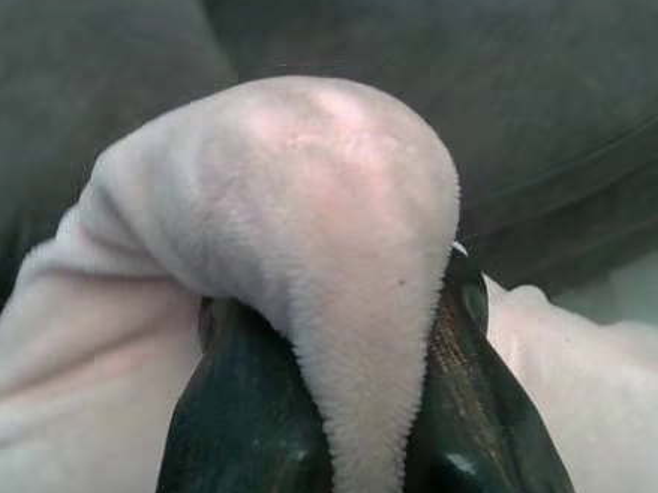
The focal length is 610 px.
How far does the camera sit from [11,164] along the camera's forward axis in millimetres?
353

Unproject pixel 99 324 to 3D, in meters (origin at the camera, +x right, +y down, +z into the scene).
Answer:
(-0.043, 0.015, 0.111)

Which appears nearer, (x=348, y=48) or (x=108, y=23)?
(x=108, y=23)

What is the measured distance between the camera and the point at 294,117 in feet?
0.22

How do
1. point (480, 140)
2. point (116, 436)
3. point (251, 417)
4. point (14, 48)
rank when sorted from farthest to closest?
point (480, 140)
point (14, 48)
point (116, 436)
point (251, 417)

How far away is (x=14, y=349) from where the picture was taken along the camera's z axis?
11.5 centimetres

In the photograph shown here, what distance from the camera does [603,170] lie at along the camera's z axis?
1.858 feet

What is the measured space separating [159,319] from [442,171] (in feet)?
0.21

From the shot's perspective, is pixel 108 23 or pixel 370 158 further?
pixel 108 23

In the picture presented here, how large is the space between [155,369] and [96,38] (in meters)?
0.40

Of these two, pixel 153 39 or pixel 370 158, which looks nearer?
pixel 370 158

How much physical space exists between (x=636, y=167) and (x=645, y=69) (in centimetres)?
8.8

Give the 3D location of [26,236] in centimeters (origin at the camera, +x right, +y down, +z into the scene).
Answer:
(-18.0, -0.6, 34.8)

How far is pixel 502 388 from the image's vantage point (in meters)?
0.06

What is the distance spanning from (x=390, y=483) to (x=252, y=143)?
0.04m

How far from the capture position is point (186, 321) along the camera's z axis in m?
0.11

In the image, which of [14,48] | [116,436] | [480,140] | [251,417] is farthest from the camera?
[480,140]

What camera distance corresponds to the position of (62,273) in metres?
0.12

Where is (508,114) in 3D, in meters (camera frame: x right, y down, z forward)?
(0.156, -0.115, 0.534)

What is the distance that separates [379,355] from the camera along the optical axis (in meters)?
0.06

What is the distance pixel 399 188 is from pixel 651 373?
81 mm

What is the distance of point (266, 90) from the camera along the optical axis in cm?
7.4

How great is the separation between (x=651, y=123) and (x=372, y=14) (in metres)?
0.28
